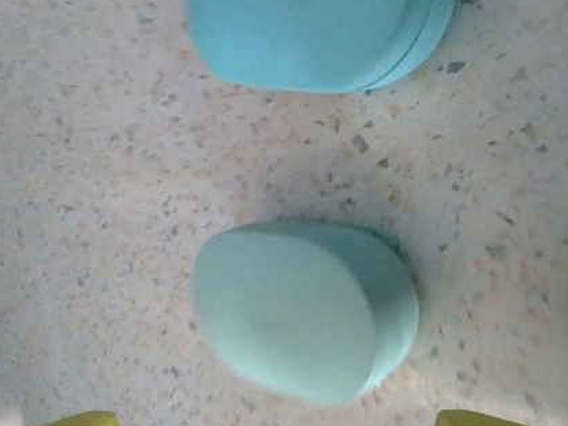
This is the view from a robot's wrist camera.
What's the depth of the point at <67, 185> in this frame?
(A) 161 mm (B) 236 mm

(B) 236 mm

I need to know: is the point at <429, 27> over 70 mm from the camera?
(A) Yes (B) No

(A) Yes

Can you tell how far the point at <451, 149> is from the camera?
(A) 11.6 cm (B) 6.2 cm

(A) 11.6 cm

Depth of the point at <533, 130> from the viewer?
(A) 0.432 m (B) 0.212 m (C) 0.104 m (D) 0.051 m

(C) 0.104 m

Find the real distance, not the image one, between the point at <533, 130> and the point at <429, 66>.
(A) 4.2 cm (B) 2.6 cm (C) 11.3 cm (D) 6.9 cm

(B) 2.6 cm

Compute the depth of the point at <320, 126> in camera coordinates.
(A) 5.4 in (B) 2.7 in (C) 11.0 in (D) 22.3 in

(A) 5.4 in

